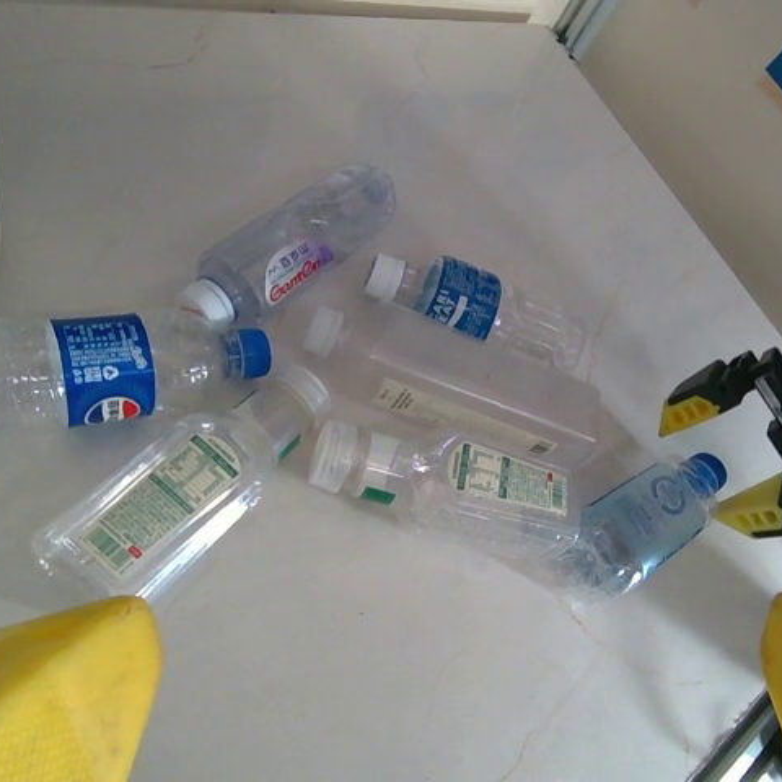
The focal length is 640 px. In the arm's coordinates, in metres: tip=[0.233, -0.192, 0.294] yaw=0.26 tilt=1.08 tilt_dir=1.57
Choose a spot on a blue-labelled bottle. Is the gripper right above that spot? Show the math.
Blue-labelled bottle: pixel (90, 367)
Where the gripper would land: (214, 748)
Offset right in the image ≈ -0.096 m
Offset up in the image ≈ 0.159 m
Image right, in the arm's axes = (cos(yaw), sin(yaw)) = (cos(0.26), sin(0.26)) = (0.966, 0.257)
Image up, in the arm's axes = (-sin(yaw), cos(yaw)) = (-0.257, 0.966)
Move = offset right * image right + offset up * image up = -0.096 * (0.966, 0.257) + 0.159 * (-0.257, 0.966) = (-0.134, 0.129) m
Goal = tip + move = (0.233, -0.192) + (-0.134, 0.129) = (0.099, -0.063) m
Distance to move = sqrt((-0.134)^2 + 0.129^2) = 0.186 m
Lined up (within 0.02 m)? 0.186 >= 0.02, so no
